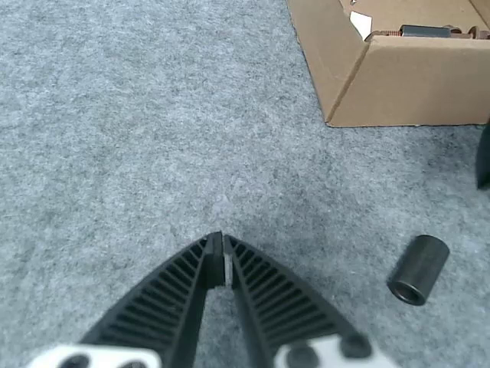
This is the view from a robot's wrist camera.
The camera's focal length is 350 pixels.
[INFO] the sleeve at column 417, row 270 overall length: 34 mm
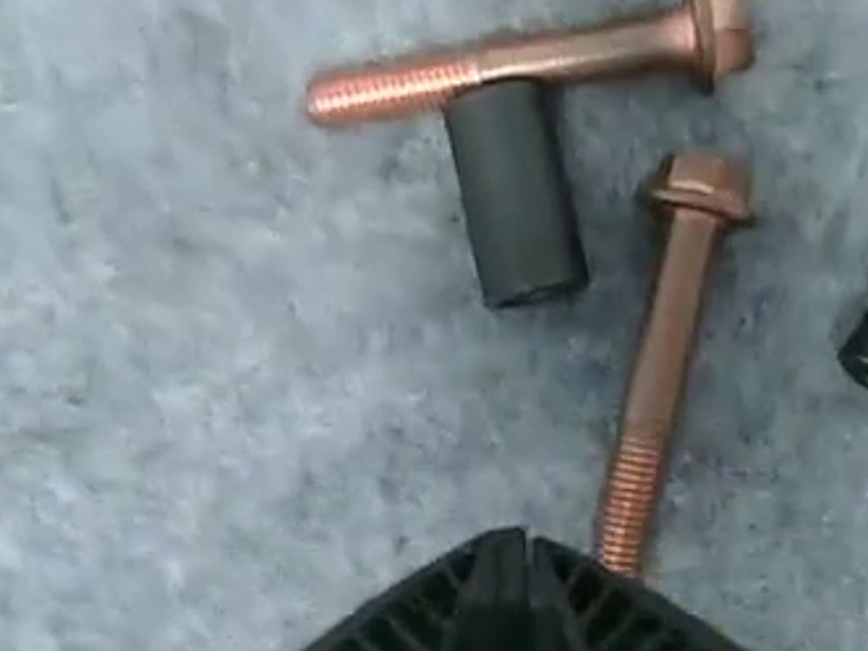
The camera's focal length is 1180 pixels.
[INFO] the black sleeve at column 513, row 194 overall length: 31 mm
